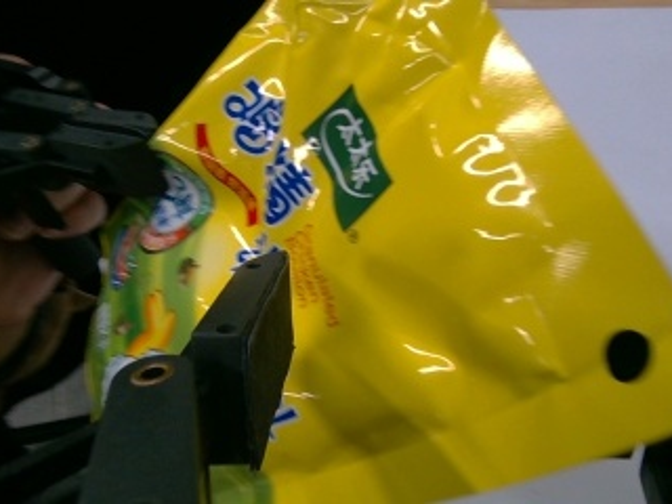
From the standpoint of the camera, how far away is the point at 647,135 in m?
0.275

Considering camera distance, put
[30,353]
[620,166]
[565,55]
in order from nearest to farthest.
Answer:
1. [620,166]
2. [30,353]
3. [565,55]

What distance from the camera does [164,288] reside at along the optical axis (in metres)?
0.171

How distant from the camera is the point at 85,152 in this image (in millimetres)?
171

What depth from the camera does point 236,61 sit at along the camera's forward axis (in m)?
0.155

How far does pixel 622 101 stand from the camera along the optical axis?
0.304 meters

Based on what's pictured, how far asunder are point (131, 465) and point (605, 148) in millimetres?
319

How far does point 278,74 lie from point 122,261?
0.101 m

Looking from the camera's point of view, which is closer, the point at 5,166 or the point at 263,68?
the point at 263,68

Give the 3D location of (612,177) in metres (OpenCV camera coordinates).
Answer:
(0.168, -0.046, 0.267)

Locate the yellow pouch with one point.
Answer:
(446, 261)

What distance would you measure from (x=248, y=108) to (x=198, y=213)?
4.2 centimetres

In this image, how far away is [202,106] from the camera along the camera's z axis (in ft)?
0.521

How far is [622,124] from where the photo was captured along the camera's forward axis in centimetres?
29.1

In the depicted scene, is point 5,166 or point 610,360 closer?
point 610,360

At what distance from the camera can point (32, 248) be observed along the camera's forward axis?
26.8 centimetres

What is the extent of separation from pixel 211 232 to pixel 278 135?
1.66 inches

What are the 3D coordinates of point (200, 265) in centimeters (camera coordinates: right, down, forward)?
(-4.7, 0.5, 16.2)
